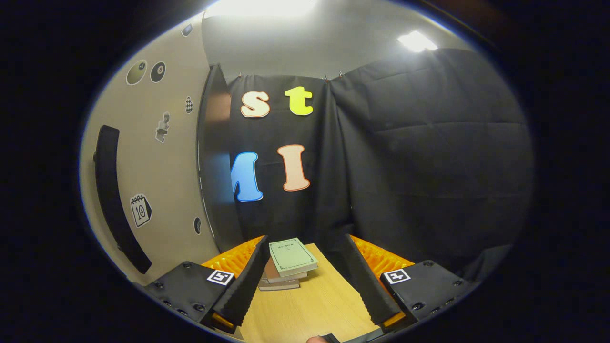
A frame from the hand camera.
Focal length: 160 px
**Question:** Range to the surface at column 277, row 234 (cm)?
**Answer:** Roughly 81.0 centimeters from the viewpoint.

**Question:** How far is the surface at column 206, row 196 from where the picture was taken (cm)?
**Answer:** It's roughly 31.7 centimeters from the lens.

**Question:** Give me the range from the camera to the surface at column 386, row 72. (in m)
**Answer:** It's roughly 0.589 meters from the lens.

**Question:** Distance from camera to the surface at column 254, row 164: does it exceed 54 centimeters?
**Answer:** yes

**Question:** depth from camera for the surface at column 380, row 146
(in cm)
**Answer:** The surface at column 380, row 146 sits about 69.0 centimeters away.

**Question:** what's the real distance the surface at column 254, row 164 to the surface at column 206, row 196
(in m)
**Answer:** That's roughly 0.498 meters.

